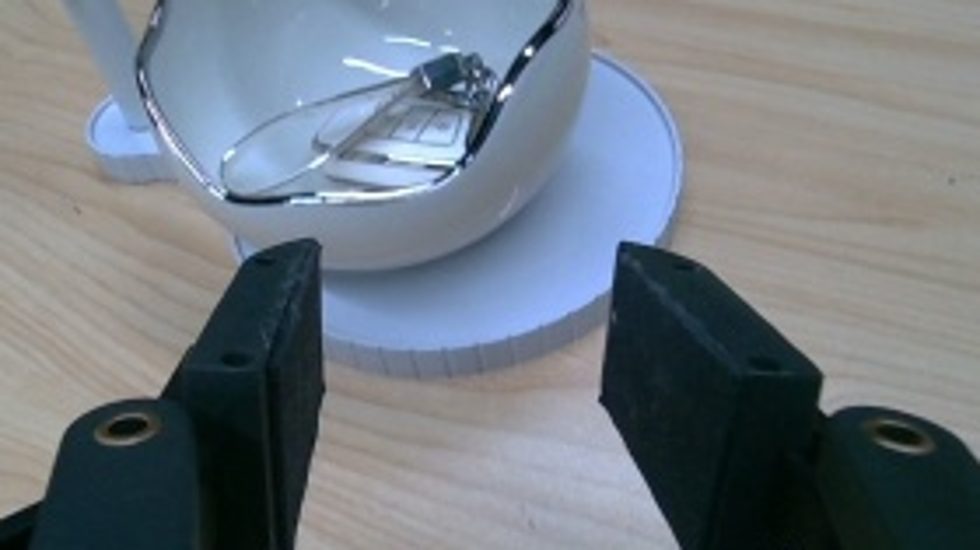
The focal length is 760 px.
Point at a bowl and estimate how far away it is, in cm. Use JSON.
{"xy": [372, 5], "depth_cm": 27.0}
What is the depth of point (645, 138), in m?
0.274
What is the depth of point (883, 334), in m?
0.224
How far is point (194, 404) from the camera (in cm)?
7.5
